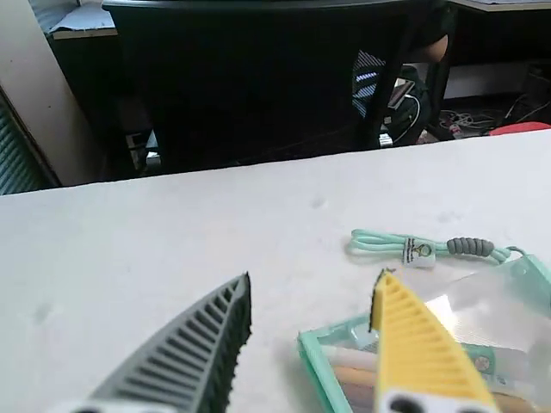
Of the two, the white table at [129, 258] and point [294, 348], the one nearest the camera is point [294, 348].
In this photo, of point [331, 308] and point [495, 87], the more distant one is point [495, 87].
Of point [264, 118] and point [60, 243], the one in front from the camera's view is point [60, 243].
Point [144, 200] is at a depth of 45.1 centimeters.
Relative to the camera, point [271, 263] sits at a depth of 35.8 centimeters.
